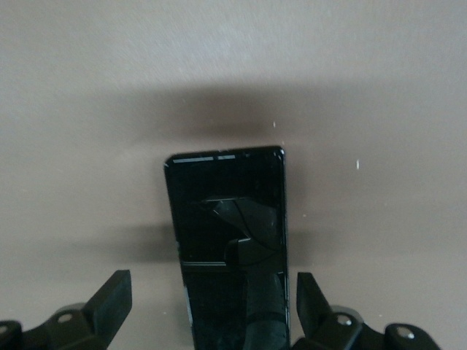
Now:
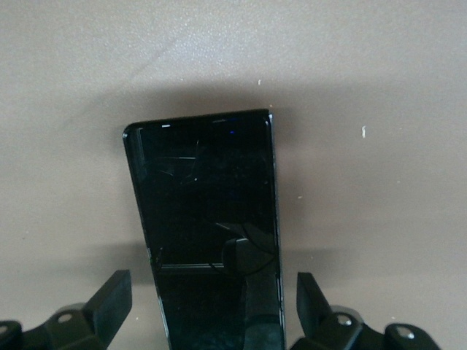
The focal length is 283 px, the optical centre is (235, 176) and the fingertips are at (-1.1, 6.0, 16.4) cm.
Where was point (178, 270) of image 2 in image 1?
[200, 268]
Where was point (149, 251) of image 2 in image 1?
[180, 254]
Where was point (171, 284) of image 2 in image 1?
[195, 280]
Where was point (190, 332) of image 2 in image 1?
[211, 323]
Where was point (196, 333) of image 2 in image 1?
[216, 325]
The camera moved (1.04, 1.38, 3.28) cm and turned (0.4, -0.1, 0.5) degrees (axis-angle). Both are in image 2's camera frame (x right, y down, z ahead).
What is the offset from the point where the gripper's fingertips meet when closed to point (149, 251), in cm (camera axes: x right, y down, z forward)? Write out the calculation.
Same point in image 1: (180, 254)
Lens distortion: small
Without the rotation = (180, 254) rotated by (-0.4, 0.1, -0.5) degrees = (181, 257)
Parallax in x = 181 - 149 = 32 px
Pixels from centre = 181 - 235 = -54 px
Depth = (focal length * move right - pixels from centre * move ahead) / parallax = (283 * 1.04 - (-54) * 3.28) / 32 = (294.32 - (-177.12)) / 32 = 471.44 / 32 = 14.7 cm
Right of the camera = (x - centre x) * depth / focal length = (149 - 235) * 14.7 / 283 = -4.5 cm
Down from the camera = (y - centre y) * depth / focal length = (251 - 176) * 14.7 / 283 = 3.9 cm
From the fingertips = (right, down, depth) - fingertips = (-4.5, 3.9, 14.7) - (-1.1, 6.0, 16.4) = (-3.4, -2.1, -1.7) cm
If I closed now, would that point be between the fingertips? no
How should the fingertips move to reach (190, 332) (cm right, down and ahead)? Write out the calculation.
Same point in image 1: (211, 323)
Lens distortion: small
Without the rotation = (211, 323) rotated by (-0.4, 0.1, -0.5) degrees = (213, 326)
Parallax in x = 213 - 190 = 23 px
Pixels from centre = 213 - 235 = -22 px
Depth = (focal length * move right - pixels from centre * move ahead) / parallax = (283 * 1.04 - (-22) * 3.28) / 23 = (294.32 - (-72.16)) / 23 = 366.48 / 23 = 15.9 cm
Right of the camera ~ -2.6 cm
Down from the camera ~ 8.9 cm
From the fingertips = (right, down, depth) - fingertips = (-2.6, 8.9, 15.9) - (-1.1, 6.0, 16.4) = (-1.5, 2.9, -0.5) cm
If I closed now, would that point be between the fingertips? no
